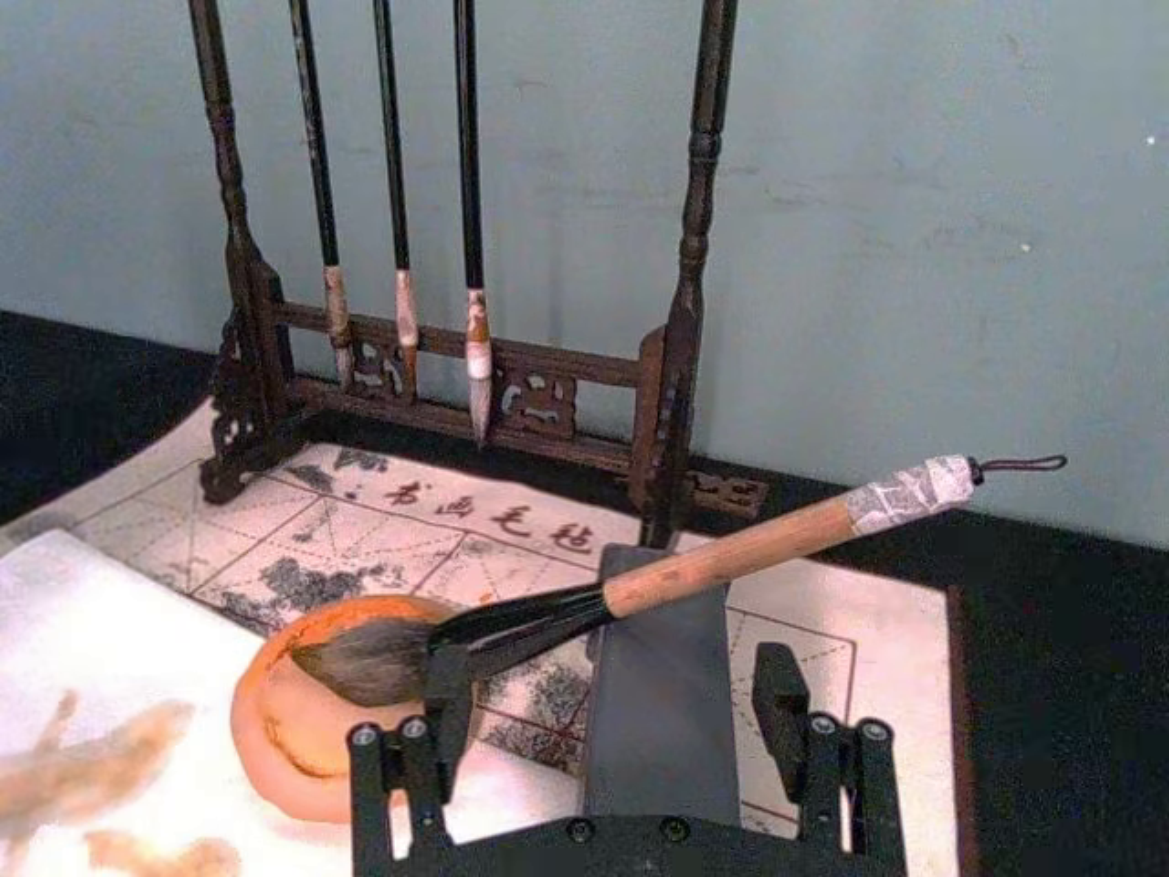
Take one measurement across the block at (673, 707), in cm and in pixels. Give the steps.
Real size: about 4.4 cm
Edge pixels: (588, 711), (730, 705)
Size in pixels = sqrt((730 - 588)^2 + (711 - 705)^2) = 142 px
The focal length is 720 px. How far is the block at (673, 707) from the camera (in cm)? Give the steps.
Depth = focal length * real size / size in pixels = 720 * 4.4 / 142 = 22.3 cm
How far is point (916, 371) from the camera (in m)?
0.407
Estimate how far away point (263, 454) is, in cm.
42.9
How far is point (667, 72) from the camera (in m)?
0.387
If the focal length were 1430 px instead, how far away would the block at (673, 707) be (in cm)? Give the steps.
Depth = focal length * real size / size in pixels = 1430 * 4.4 / 142 = 44.3 cm
